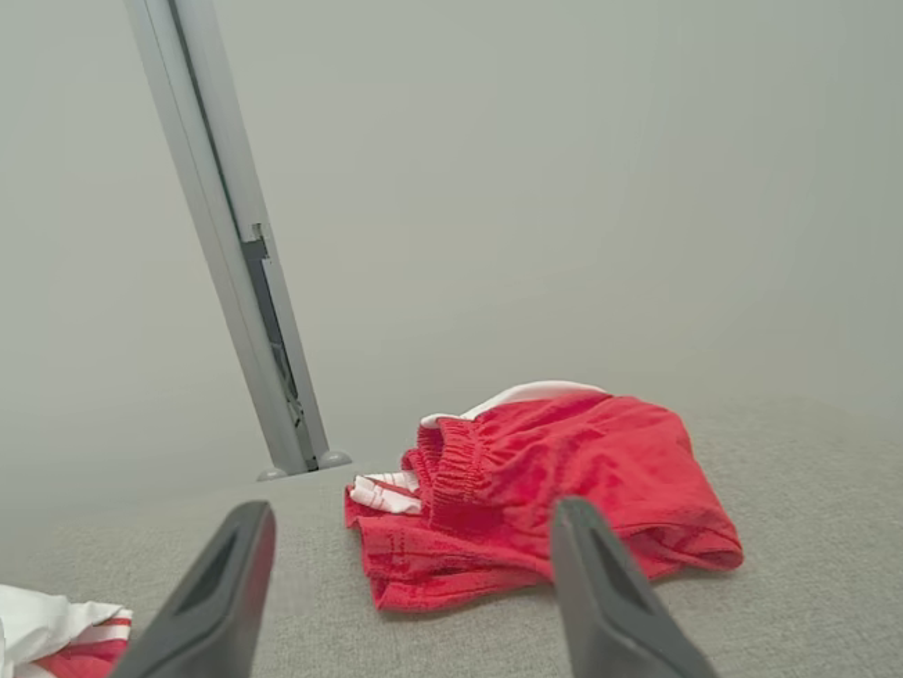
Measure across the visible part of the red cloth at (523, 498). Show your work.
Physical size ≈ 15.8 cm
Edge pixels: (348, 523), (703, 474)
Size in the image = √((703 − 348)² + (523 − 474)²) = 358 px
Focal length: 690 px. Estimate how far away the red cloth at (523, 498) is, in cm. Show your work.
Distance from the camera = focal length × physical size / size in the image = 690 × 15.8 / 358 = 30.5 cm
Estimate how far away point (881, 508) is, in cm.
32.7
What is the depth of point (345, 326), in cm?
73.3
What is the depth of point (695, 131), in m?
0.680
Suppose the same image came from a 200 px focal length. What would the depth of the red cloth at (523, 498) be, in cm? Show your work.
Distance from the camera = focal length × physical size / size in the image = 200 × 15.8 / 358 = 8.8 cm
